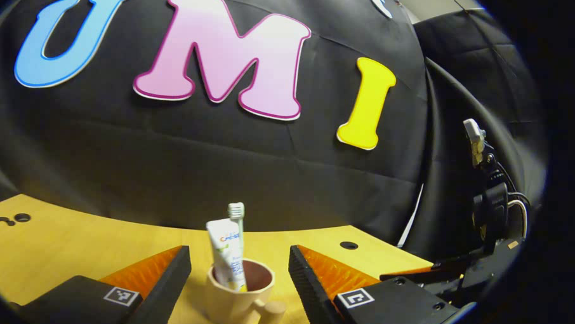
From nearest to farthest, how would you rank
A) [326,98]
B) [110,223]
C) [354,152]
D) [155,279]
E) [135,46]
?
[155,279]
[135,46]
[110,223]
[326,98]
[354,152]

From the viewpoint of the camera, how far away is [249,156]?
43.5cm

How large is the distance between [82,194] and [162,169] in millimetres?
229

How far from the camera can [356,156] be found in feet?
1.932

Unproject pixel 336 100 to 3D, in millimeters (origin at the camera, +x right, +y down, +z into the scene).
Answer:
(139, -184, 518)

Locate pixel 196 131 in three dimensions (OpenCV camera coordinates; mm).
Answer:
(-180, -70, 372)

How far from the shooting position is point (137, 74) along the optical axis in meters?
0.275

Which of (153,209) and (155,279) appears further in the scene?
(153,209)

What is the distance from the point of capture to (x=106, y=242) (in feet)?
0.783

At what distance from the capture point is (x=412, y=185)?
797 mm

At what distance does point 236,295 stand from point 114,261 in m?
0.230

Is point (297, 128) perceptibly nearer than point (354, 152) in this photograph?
Yes

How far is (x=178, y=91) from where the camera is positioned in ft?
1.072

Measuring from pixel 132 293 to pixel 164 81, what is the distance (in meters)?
0.390

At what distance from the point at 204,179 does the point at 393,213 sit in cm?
76.8

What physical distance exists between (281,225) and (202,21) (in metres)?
0.602

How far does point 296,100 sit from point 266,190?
0.251 metres

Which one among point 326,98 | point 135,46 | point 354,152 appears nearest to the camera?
point 135,46

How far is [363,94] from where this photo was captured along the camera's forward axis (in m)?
0.557

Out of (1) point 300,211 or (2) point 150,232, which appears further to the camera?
(1) point 300,211

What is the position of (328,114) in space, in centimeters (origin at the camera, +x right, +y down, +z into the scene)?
(11.1, -13.9, 51.3)

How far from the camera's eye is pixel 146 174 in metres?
0.348

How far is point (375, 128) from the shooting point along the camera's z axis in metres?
0.604
